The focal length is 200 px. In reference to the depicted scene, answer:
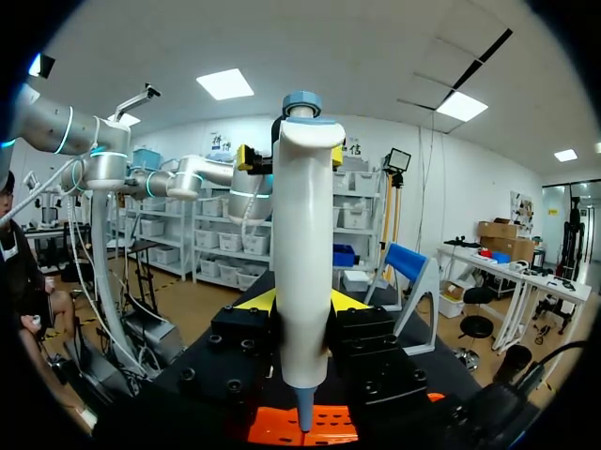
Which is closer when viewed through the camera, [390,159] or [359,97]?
[390,159]

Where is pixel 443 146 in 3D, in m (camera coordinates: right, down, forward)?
(2.304, -1.202, 2.525)

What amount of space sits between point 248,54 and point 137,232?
10.549 ft

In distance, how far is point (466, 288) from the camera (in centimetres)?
189.6

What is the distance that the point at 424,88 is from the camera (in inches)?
62.79

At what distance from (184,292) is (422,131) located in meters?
4.152

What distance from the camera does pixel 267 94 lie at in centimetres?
223.2

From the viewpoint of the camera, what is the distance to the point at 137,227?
8.313 ft

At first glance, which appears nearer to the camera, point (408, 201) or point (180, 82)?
point (180, 82)

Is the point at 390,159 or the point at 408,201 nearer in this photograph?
the point at 390,159

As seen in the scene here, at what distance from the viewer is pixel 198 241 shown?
7.788 feet

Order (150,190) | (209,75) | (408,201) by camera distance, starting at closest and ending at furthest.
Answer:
(150,190) < (209,75) < (408,201)

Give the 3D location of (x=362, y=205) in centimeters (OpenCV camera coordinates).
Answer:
(60.6, -14.0, 199.4)

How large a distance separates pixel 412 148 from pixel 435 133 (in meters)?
0.612

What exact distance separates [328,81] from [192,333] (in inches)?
115.51

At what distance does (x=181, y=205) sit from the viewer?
2.358m

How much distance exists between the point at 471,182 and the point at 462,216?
2.139 ft

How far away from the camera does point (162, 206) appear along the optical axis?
268.1 centimetres

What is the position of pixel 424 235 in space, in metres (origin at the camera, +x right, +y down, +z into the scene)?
(1.810, 0.249, 2.582)

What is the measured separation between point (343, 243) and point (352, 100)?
196.7 centimetres

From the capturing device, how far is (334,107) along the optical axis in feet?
8.147

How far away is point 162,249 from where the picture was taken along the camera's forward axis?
2.541 m

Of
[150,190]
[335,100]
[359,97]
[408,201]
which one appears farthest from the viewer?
[408,201]
